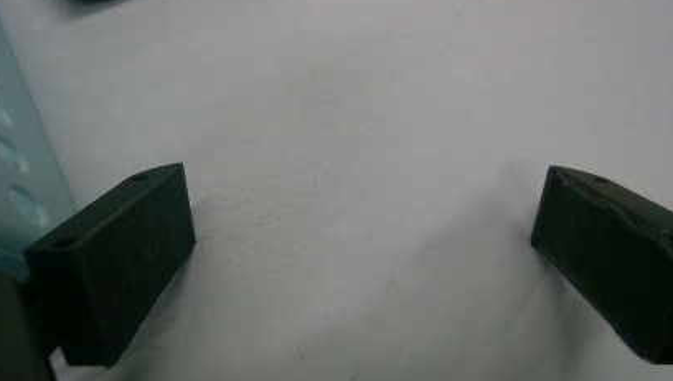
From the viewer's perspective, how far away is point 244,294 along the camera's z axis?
92mm

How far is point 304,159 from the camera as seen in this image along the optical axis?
10.7 centimetres

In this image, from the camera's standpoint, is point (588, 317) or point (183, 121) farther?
point (183, 121)

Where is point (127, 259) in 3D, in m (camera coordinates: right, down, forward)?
(-0.037, 0.012, 0.064)

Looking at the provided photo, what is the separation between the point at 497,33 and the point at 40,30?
0.534ft

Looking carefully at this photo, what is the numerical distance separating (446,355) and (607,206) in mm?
49

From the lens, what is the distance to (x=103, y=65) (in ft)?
0.395

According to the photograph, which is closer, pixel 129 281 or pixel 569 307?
pixel 129 281

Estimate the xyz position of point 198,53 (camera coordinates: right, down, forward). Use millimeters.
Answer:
(-47, -47, 122)

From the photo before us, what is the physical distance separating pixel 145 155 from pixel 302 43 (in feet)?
0.209

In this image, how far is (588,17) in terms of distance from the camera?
0.134 m

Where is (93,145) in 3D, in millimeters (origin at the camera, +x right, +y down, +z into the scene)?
(-74, -14, 108)

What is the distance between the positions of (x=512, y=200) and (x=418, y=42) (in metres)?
0.064

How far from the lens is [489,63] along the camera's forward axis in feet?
0.405

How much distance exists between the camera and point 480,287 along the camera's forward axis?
0.093 m

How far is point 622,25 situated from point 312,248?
0.470 ft

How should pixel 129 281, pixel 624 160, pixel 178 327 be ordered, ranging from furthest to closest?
pixel 624 160
pixel 178 327
pixel 129 281

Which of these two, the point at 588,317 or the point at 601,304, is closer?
the point at 601,304

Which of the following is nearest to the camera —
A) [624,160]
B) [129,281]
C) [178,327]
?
[129,281]

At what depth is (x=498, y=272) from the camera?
9.4 cm

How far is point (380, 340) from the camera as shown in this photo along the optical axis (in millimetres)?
87

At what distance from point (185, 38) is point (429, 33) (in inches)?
3.41

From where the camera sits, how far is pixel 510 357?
3.39 inches
